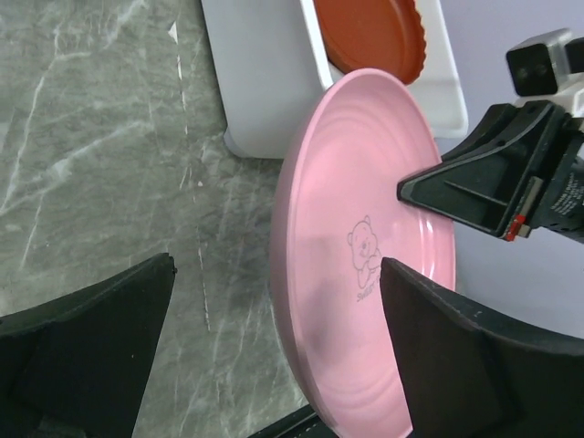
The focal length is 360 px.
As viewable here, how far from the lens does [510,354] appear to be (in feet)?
0.199

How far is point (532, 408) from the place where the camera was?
0.059 m

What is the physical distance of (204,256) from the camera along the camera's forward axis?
0.350m

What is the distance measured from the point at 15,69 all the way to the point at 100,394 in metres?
0.287

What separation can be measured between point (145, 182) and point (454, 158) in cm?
26.0

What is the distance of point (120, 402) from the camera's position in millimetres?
104

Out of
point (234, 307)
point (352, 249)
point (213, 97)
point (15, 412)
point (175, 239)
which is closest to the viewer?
point (15, 412)

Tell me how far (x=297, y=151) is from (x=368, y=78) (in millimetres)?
80

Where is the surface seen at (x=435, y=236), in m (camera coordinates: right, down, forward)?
(0.111, 0.012, 0.272)

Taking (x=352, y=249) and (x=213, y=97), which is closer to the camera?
(x=352, y=249)

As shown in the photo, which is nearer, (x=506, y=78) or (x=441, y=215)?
(x=441, y=215)

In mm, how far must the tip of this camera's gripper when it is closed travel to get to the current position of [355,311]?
76

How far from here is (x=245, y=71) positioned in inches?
12.89

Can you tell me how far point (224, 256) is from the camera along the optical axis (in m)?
0.366

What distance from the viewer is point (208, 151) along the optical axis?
374mm

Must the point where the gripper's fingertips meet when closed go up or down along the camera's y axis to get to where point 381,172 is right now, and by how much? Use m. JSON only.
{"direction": "up", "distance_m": 0.050}

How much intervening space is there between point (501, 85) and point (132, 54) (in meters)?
0.704

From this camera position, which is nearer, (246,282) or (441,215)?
(441,215)

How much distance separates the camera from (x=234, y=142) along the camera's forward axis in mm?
375

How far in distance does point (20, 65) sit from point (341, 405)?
1.078ft

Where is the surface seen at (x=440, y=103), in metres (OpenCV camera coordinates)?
(0.188, -0.148, 0.445)

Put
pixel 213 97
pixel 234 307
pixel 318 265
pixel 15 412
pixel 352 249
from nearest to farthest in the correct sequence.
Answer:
pixel 15 412 → pixel 318 265 → pixel 352 249 → pixel 234 307 → pixel 213 97

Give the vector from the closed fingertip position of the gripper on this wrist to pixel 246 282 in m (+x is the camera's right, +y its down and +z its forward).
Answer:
(-0.041, 0.047, 0.230)

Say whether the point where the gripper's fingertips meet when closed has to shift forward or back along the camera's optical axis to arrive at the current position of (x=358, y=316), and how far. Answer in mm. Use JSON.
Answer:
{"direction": "forward", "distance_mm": 54}

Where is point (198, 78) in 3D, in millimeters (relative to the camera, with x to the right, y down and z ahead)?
(-99, -154, 381)

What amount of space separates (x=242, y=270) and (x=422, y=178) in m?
0.209

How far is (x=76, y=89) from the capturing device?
29.6 cm
